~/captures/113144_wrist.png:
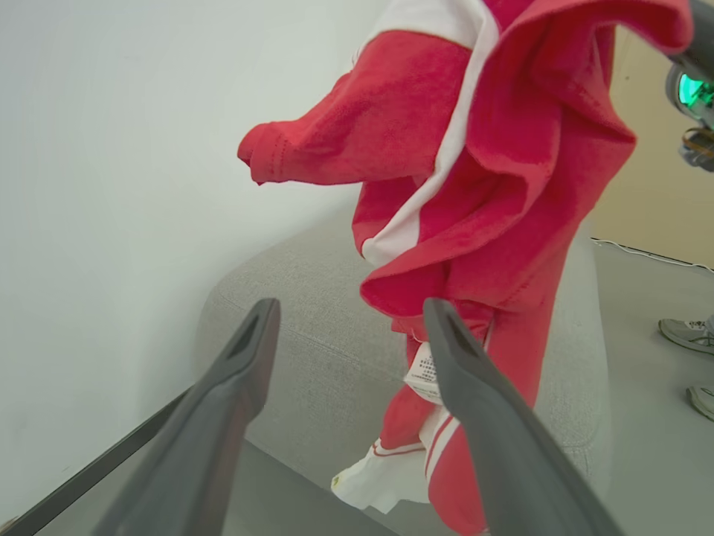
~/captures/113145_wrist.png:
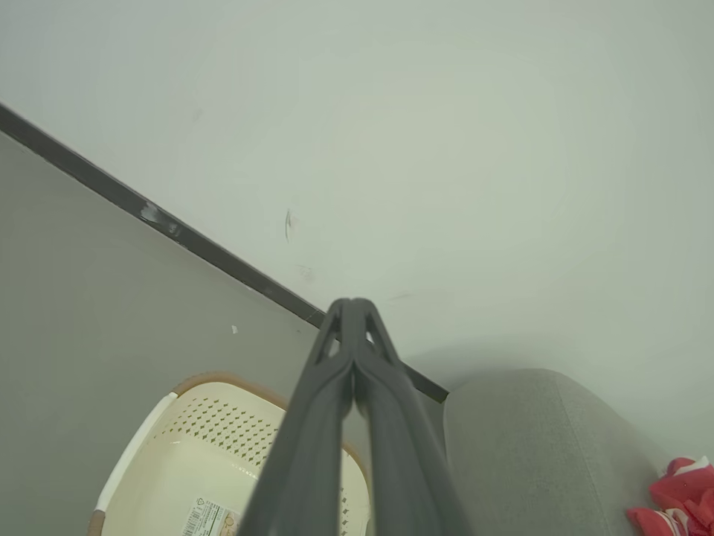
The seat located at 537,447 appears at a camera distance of 52.5 centimeters.
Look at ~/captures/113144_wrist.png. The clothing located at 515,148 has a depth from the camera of 15.3 centimeters.
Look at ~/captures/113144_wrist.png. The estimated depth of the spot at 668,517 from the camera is 58.5 centimeters.
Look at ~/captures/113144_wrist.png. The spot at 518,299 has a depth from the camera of 18.3 centimeters.
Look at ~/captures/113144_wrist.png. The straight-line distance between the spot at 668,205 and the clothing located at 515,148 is 206.8 centimeters.
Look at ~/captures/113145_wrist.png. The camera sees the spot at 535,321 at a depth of 69.9 centimeters.
